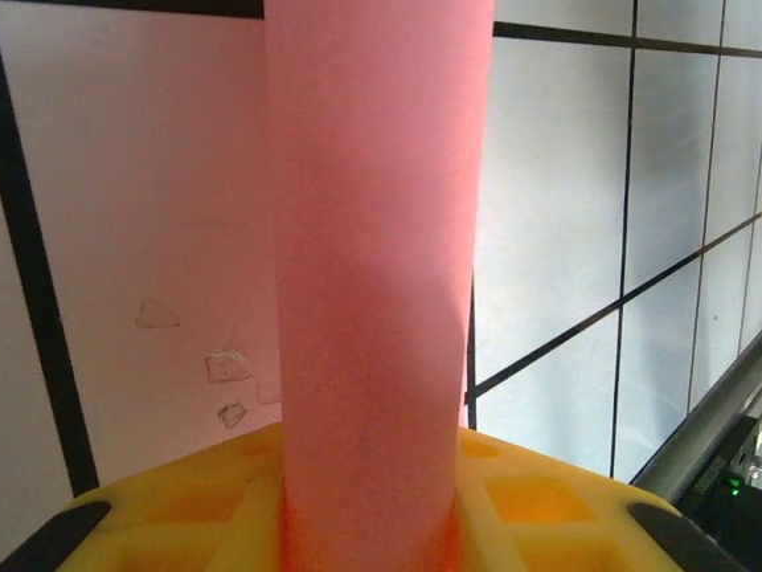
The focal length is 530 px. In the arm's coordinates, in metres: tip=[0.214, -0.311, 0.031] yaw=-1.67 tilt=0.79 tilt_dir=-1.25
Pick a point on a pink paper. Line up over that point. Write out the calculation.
Pink paper: at (379, 23)
Going straight down, the gripper lands at: (291, 406)
Gap right in the image ≈ -0.022 m (as if seen from straight overhead; perspective puts the point's pixel right of the landing spot)
Gap up in the image ≈ 0.063 m
Image right, in the arm's axes = (cos(yaw), sin(yaw)) = (cos(-1.67), sin(-1.67)) = (-0.099, -0.995)
Image up, in the arm's axes = (-sin(yaw), cos(yaw)) = (0.995, -0.099)
Move = gap right × image right + gap up × image up = -0.022 × (-0.099, -0.995) + 0.063 × (0.995, -0.099) = (0.065, 0.016) m
New position = tip + move = (0.214, -0.311) + (0.065, 0.016) = (0.279, -0.295) m
Length of the move = √(0.065² + 0.016²) = 0.067 m
Lined up already (within 0.02 m)? 0.067 ≥ 0.02, so no
